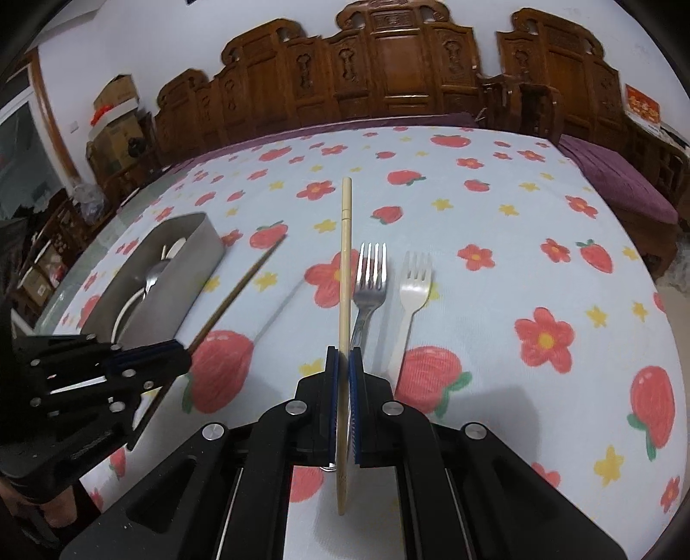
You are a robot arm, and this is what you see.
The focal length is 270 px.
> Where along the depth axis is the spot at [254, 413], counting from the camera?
16.7 cm
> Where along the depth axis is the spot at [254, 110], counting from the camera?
115.0 cm
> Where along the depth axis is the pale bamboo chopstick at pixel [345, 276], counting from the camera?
13.4 cm
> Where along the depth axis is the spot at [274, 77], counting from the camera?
101.0 cm
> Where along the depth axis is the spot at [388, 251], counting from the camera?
24.7 cm
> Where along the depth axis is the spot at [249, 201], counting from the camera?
38.9 cm
